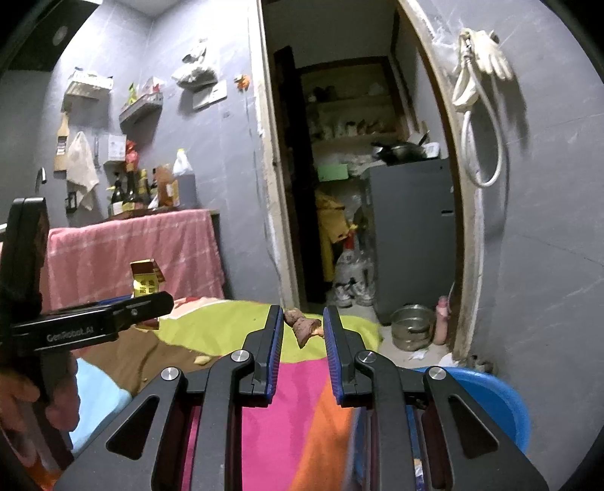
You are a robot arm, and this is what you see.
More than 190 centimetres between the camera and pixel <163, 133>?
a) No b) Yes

a

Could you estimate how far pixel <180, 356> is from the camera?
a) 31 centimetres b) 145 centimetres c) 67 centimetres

a

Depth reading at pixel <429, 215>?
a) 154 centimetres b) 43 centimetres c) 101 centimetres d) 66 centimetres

c

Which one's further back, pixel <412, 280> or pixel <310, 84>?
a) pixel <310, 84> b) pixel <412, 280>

a

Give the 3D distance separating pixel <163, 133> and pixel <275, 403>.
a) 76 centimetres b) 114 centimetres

b

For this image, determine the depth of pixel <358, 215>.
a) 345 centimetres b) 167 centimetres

b

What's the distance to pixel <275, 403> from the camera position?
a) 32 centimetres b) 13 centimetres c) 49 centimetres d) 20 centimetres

d

